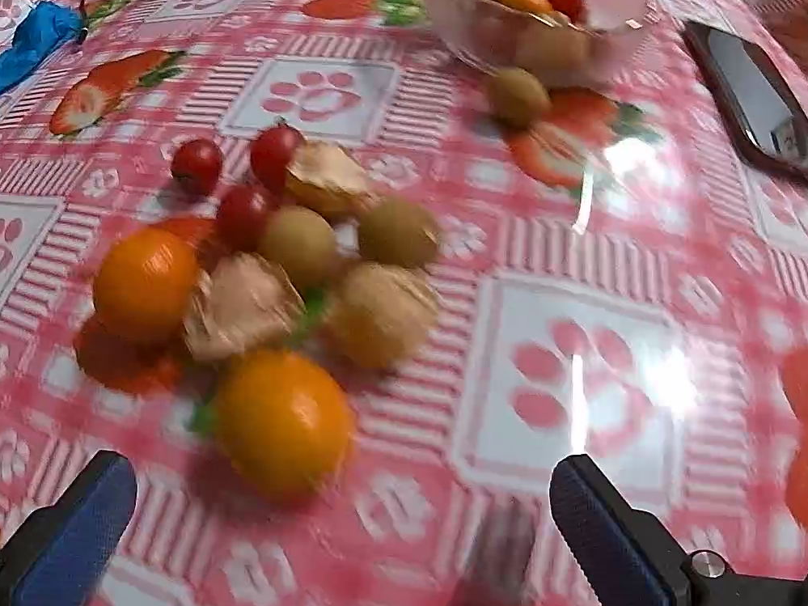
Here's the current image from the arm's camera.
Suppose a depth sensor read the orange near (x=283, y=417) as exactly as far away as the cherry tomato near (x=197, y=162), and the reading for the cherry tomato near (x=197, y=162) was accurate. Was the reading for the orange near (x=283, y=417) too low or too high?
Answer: too high
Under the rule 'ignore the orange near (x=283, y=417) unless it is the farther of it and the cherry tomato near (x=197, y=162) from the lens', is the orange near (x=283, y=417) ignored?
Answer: yes
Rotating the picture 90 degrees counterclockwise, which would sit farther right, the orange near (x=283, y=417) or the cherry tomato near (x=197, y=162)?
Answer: the orange
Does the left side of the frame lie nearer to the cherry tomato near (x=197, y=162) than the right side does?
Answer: yes
